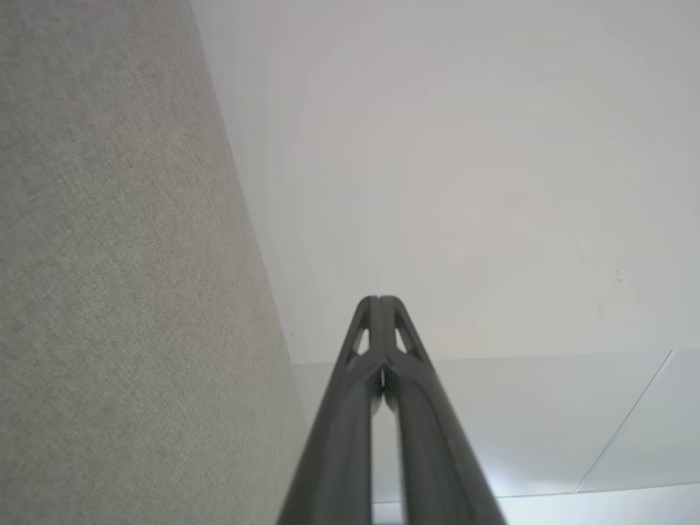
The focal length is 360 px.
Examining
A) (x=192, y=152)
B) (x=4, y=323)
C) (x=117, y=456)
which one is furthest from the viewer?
(x=192, y=152)

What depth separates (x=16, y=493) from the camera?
14.3 centimetres

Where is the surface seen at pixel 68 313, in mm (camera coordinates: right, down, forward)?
(-126, 23, 165)

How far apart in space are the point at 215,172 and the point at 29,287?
170 mm

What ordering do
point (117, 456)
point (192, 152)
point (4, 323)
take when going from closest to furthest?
point (4, 323) < point (117, 456) < point (192, 152)

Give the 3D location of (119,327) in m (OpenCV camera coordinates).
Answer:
(-0.120, 0.033, 0.193)

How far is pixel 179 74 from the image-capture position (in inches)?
9.79

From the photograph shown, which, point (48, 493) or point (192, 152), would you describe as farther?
point (192, 152)

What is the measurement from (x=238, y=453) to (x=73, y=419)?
0.614ft

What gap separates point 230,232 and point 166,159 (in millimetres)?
96

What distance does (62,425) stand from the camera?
0.533ft

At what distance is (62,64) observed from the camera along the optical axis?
16.0 cm

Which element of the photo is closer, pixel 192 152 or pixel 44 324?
pixel 44 324

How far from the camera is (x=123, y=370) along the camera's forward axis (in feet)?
0.643

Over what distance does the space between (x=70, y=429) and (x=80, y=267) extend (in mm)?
74

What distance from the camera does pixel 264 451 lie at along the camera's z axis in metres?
0.385

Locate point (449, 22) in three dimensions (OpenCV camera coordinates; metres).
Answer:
(0.117, -0.287, 0.404)

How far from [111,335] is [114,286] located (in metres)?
0.025

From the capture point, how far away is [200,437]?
0.265 meters

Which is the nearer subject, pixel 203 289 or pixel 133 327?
pixel 133 327

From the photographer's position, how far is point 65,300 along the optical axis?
164mm

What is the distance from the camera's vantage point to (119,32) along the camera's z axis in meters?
0.194

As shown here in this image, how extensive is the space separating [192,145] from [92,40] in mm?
91
